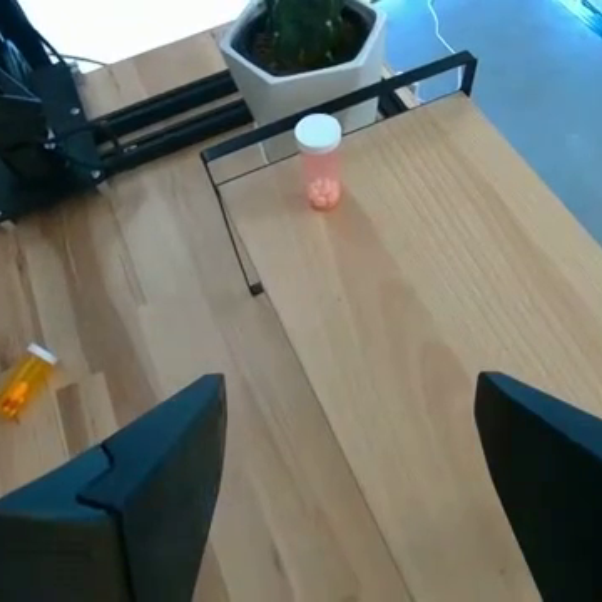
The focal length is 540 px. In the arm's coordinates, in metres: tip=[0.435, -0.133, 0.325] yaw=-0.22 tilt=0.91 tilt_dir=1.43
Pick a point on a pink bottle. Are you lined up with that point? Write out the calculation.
Pink bottle: at (320, 163)
Going straight down, the gripper lands at: (369, 565)
Gap right in the image: about -0.017 m
Gap up in the image: about 0.197 m
Image right, in the arm's axes = (cos(yaw), sin(yaw)) = (cos(-0.22), sin(-0.22)) = (0.976, -0.218)
Image up, in the arm's axes = (-sin(yaw), cos(yaw)) = (0.218, 0.976)
Move = gap right * image right + gap up * image up = -0.017 * (0.976, -0.218) + 0.197 * (0.218, 0.976) = (0.026, 0.196) m
New position = tip + move = (0.435, -0.133) + (0.026, 0.196) = (0.461, 0.063) m
Length of the move = sqrt(0.026^2 + 0.196^2) = 0.198 m
Lined up (within 0.02 m)? 0.198 >= 0.02, so no
